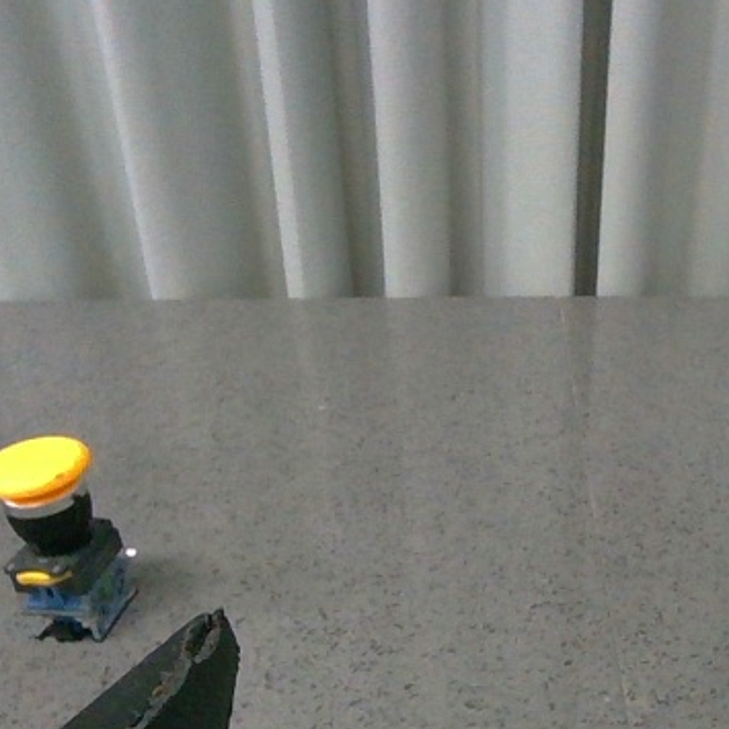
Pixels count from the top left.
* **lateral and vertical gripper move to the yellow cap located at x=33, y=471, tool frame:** Left: 174 millimetres, down: 91 millimetres
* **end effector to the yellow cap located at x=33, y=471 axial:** 184 millimetres
